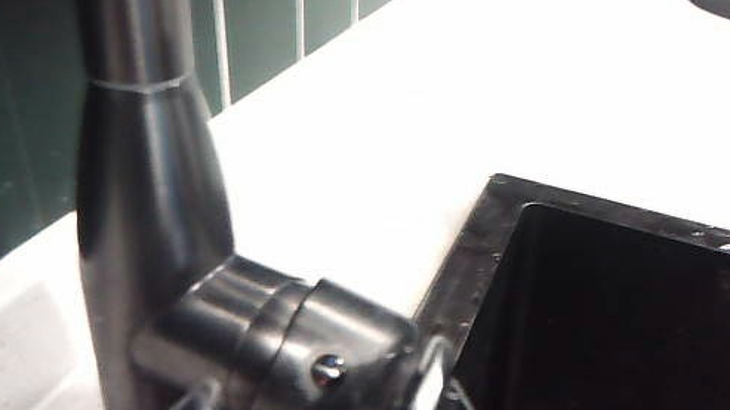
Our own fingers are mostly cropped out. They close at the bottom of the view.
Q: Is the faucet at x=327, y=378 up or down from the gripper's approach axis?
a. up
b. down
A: b
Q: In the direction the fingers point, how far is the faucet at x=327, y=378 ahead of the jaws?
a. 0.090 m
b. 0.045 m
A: b
